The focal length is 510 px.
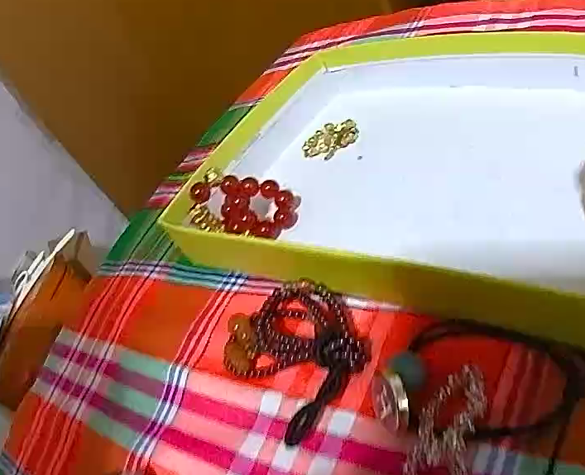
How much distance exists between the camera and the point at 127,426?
0.698 ft

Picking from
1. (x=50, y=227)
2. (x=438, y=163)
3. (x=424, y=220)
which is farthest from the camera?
(x=50, y=227)

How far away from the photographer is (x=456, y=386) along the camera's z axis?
0.467ft

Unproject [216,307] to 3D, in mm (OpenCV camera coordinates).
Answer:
(-35, 31, 232)

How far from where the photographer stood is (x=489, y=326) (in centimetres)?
15.2

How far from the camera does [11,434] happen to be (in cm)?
26.8

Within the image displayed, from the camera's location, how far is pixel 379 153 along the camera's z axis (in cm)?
25.2

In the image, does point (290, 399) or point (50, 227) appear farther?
point (50, 227)

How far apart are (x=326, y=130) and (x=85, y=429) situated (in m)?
0.202

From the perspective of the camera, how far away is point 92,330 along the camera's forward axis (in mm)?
281

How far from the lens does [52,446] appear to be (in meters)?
0.235

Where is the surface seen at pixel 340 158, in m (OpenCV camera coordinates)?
(0.023, -0.042, 0.266)

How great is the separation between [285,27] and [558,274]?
704mm

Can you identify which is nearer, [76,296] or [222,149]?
[222,149]

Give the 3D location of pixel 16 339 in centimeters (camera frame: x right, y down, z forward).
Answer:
(-48.2, 13.5, 77.6)

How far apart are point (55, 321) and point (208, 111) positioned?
45.8 cm

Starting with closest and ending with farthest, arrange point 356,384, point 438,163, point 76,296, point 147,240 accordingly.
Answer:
point 356,384
point 438,163
point 147,240
point 76,296

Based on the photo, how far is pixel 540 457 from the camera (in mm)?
118

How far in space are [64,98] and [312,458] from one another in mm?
1062

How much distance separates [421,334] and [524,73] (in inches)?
6.17

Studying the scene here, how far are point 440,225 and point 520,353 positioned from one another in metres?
0.068

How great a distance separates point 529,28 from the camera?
0.291 meters
